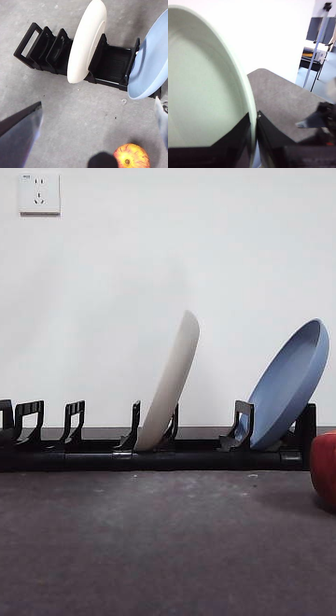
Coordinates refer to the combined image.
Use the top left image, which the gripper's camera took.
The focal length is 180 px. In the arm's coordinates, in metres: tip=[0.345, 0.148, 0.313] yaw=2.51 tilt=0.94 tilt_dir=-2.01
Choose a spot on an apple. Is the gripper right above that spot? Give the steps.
Apple: at (130, 156)
Going straight down, the gripper lands at: (131, 150)
Error right in the picture ≈ -0.003 m
Error up in the picture ≈ -0.010 m
Picture right, in the arm's axes = (cos(yaw), sin(yaw)) = (cos(2.51), sin(2.51)) = (-0.807, 0.590)
Picture up, in the arm's axes = (-sin(yaw), cos(yaw)) = (-0.590, -0.807)
Move = error right × picture right + error up × picture up = -0.003 × (-0.807, 0.590) + (-0.010) × (-0.590, -0.807) = (0.008, 0.006) m
Target = tip + move = (0.345, 0.148) + (0.008, 0.006) = (0.353, 0.154) m
Length of the move = √(0.008² + 0.006²) = 0.010 m
Lined up (within 0.02 m)? 0.010 < 0.02, so yes
